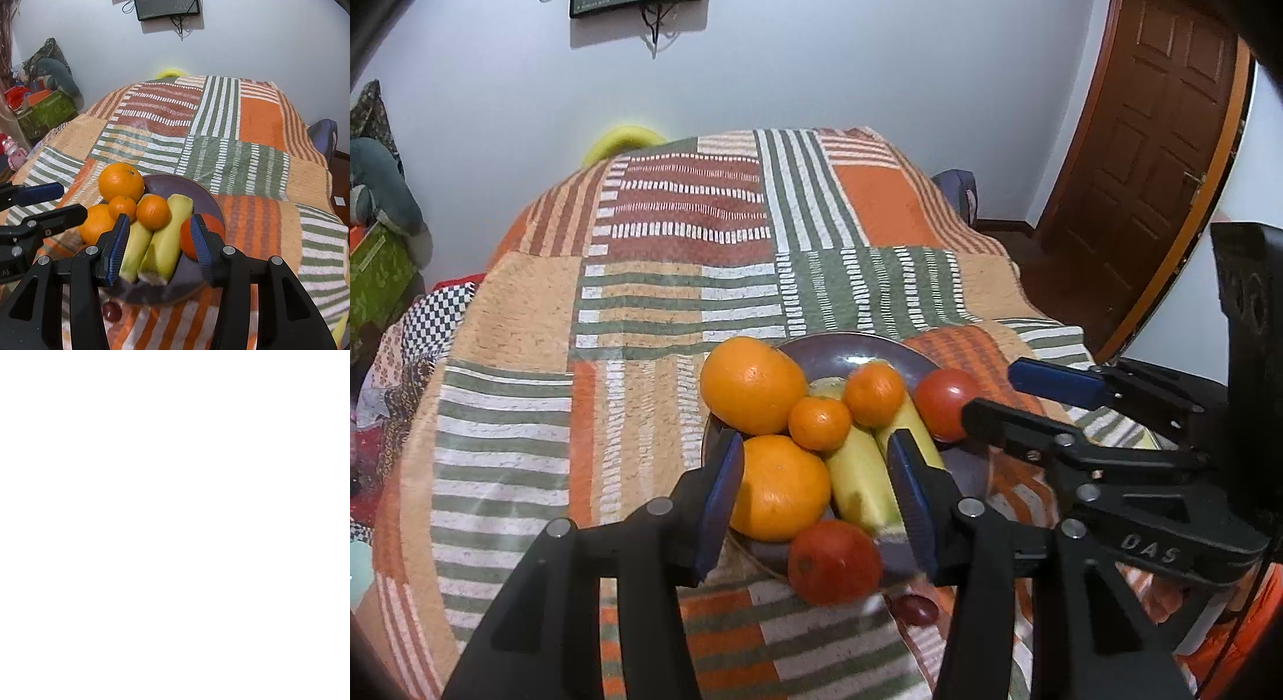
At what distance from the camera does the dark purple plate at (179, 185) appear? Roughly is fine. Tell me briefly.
Somewhere near 10 in.

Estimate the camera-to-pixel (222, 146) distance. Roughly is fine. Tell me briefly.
Approximately 12 in.

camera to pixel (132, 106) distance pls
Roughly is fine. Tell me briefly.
Looks like 15 in.

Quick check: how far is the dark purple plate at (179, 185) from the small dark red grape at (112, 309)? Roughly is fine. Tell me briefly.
They're about 7 in apart.

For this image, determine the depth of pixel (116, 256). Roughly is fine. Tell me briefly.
The camera is 3 in from pixel (116, 256).

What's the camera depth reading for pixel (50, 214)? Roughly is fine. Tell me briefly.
Roughly 3 in from the viewpoint.

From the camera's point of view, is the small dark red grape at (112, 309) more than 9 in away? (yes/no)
no

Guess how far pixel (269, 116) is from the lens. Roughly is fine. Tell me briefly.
Looks like 13 in.

